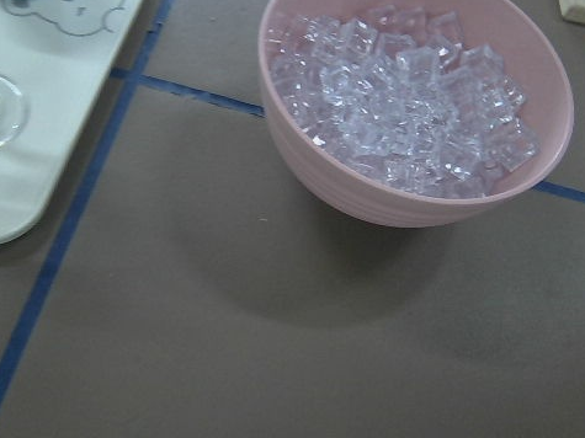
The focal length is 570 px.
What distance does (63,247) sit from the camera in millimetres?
351

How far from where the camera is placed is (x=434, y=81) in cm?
40.0

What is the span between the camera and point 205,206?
0.387 meters

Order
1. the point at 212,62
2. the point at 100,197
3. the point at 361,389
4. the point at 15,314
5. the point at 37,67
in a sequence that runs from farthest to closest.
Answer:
1. the point at 212,62
2. the point at 37,67
3. the point at 100,197
4. the point at 361,389
5. the point at 15,314

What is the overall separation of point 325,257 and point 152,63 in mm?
202

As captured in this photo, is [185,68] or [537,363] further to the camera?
[185,68]

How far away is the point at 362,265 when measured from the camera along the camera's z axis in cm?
39.0

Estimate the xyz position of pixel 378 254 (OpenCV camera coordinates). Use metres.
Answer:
(0.059, 0.024, 0.397)

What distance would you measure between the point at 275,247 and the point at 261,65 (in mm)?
121

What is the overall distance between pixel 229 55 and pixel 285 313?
21.6 cm

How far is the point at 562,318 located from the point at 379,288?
13.1 centimetres

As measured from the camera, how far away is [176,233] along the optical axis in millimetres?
373

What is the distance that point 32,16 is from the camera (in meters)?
0.430

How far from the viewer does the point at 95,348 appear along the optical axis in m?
0.326

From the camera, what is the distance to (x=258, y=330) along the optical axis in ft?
1.159

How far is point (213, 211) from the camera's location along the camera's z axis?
387 mm

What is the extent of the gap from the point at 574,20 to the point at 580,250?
258 millimetres

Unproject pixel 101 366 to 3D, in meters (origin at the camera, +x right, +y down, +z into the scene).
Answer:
(-0.109, 0.084, 0.323)

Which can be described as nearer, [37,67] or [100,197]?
[100,197]

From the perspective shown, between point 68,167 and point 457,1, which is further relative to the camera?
point 457,1

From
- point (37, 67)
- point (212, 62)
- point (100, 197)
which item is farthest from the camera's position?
point (212, 62)

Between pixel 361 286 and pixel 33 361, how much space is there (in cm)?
20.5

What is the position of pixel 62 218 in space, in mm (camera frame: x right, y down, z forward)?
(-147, 0, 360)
